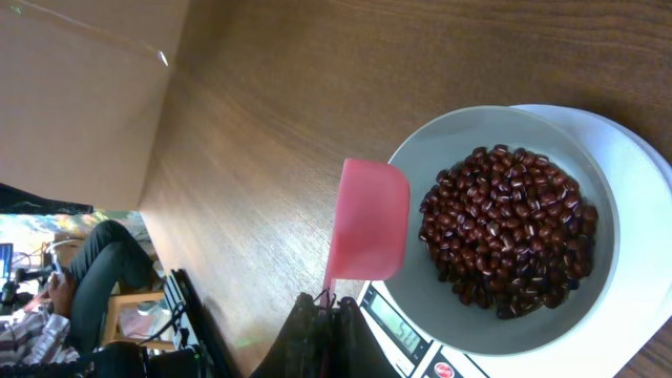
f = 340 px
Operator: depth of the spot at pixel x=500, y=223
A: 10 cm
B: 19 cm
Robot: B
Operator: Give me the range from the camera to the spot at pixel x=15, y=270.
A: 275 cm
B: 159 cm
Robot: B
Operator: Can you estimate how far the spot at pixel x=500, y=223 is from the spot at pixel x=15, y=270?
A: 112 cm
B: 215 cm
Robot: B
